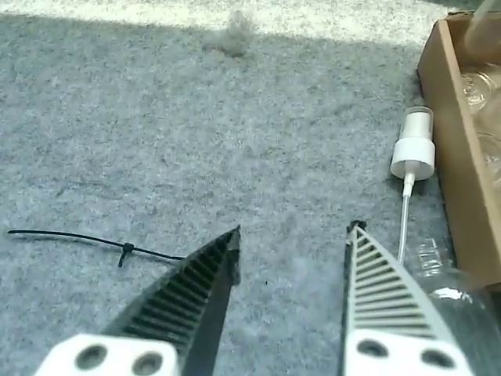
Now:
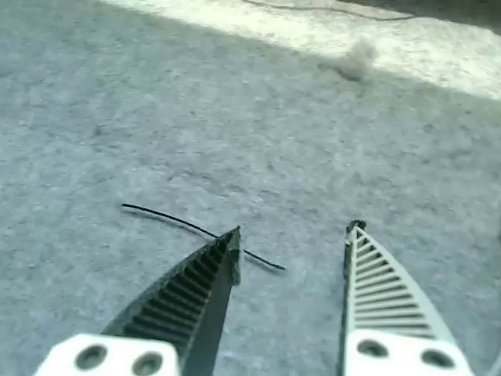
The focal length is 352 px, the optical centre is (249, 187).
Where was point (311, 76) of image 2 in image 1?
[196, 60]
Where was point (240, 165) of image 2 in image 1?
[132, 164]
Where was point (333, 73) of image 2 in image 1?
[217, 53]
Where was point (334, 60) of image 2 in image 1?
[217, 40]
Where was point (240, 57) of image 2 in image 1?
[121, 54]
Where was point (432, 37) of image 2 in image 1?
[308, 0]
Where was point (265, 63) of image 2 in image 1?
[147, 55]
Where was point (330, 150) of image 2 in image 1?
[221, 130]
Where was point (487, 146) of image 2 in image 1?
[370, 97]
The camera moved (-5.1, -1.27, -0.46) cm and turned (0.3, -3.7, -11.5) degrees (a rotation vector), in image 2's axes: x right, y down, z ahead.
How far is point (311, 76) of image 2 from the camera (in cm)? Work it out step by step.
In image 1: (196, 60)
Lens distortion: small
Corrected for the turn = (196, 60) rotated by (-0.3, 3.7, 11.5) degrees = (245, 57)
Shift in x = 245 - 311 = -66 px
Pixels from centre = 245 - 249 = -4 px
Depth = (focal length * move right - pixels from centre * move ahead) / shift = (352 * (-5.1) - (-4) * (-0.46)) / (-66) = (-1795.2 - 1.84) / (-66) = -1797.04 / (-66) = 27.2 cm
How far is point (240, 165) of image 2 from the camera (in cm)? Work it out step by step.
In image 1: (132, 164)
Lens distortion: small
Corrected for the turn = (132, 164) rotated by (-0.3, 3.7, 11.5) degrees = (163, 146)
Shift in x = 163 - 240 = -77 px
Pixels from centre = 163 - 249 = -86 px
Depth = (focal length * move right - pixels from centre * move ahead) / shift = (352 * (-5.1) - (-86) * (-0.46)) / (-77) = (-1795.2 - 39.56) / (-77) = -1834.76 / (-77) = 23.8 cm
